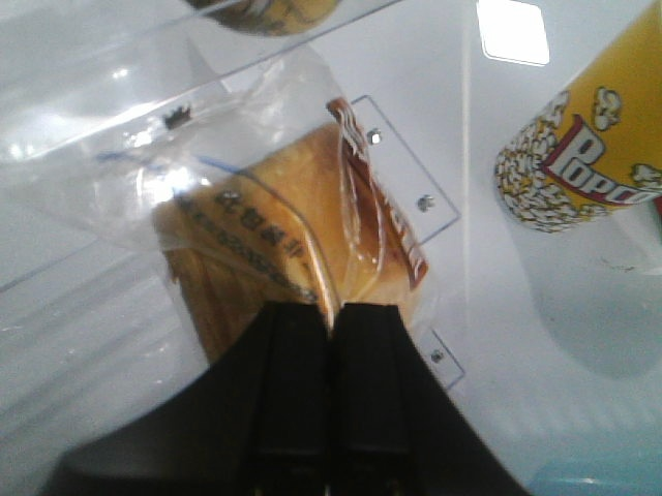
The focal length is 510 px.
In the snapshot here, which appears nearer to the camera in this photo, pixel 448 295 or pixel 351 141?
pixel 351 141

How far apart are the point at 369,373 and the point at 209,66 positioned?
34.2 cm

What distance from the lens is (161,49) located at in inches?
14.86

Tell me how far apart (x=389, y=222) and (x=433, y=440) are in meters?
0.095

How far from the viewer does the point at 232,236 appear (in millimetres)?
150

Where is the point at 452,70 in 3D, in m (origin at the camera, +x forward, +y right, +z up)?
(0.452, 0.107, 0.137)

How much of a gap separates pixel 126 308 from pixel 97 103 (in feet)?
0.473

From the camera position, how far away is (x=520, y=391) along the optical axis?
1.176 ft

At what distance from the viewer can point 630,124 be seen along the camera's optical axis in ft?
0.938

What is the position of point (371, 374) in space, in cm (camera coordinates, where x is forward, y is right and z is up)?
(8.8, 0.7, -2.6)

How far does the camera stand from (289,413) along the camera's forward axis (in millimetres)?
78

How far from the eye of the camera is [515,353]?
0.368 meters

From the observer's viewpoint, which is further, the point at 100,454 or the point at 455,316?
the point at 455,316

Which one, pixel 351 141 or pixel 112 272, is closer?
pixel 351 141

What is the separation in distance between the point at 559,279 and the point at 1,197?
1.292 feet

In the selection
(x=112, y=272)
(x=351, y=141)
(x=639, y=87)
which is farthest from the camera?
(x=112, y=272)

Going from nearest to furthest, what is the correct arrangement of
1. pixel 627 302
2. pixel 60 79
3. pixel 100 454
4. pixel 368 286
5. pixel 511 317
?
pixel 100 454, pixel 368 286, pixel 60 79, pixel 511 317, pixel 627 302

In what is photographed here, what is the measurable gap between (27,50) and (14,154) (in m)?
0.081

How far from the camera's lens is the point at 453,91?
0.444 m

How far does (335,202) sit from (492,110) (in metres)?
0.338

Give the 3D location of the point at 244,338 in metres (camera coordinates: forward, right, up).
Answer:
(0.098, -0.017, -0.022)

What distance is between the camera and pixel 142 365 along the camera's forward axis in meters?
0.298

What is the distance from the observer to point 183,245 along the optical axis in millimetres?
162
